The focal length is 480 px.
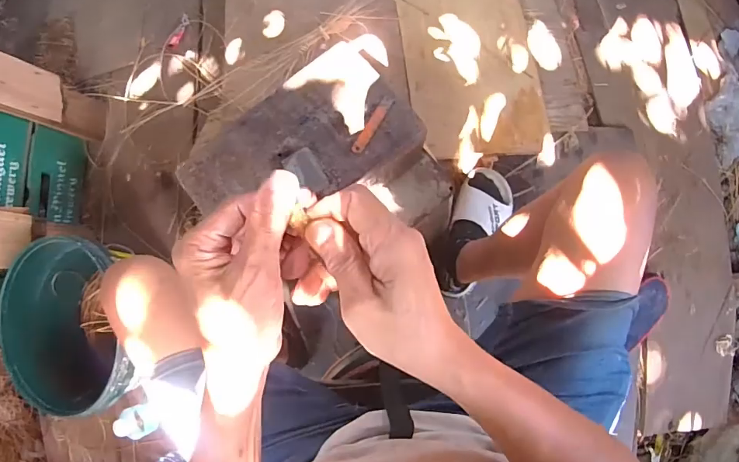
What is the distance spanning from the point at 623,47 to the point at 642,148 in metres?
0.259

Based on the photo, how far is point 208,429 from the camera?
26.6cm

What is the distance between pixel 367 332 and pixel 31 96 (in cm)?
91.9

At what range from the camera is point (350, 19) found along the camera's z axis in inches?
37.67

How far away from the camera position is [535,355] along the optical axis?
45.1cm

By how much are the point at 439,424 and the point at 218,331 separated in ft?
0.856

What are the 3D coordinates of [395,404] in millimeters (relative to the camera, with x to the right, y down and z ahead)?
(29, 174, 462)

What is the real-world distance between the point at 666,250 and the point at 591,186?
1.952 ft

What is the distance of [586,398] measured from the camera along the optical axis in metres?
0.444

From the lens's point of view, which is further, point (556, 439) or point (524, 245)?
point (524, 245)

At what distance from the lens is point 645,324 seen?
84.0 centimetres

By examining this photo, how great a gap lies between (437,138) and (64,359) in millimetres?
858

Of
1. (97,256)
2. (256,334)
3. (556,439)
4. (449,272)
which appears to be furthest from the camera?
(449,272)

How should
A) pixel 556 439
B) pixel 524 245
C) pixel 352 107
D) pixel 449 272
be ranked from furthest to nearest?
pixel 449 272
pixel 524 245
pixel 352 107
pixel 556 439

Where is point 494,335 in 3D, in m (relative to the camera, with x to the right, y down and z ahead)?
(0.139, 0.113, 0.507)

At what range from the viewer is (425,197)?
2.066 ft

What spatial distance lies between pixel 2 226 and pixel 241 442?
28.95 inches

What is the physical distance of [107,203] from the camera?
3.247 ft

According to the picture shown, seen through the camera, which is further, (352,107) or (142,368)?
(352,107)

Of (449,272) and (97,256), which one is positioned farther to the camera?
(449,272)

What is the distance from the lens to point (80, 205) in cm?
103.8

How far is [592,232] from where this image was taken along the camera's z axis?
1.463 feet

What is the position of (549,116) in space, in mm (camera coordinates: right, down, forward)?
(367, -235, 904)
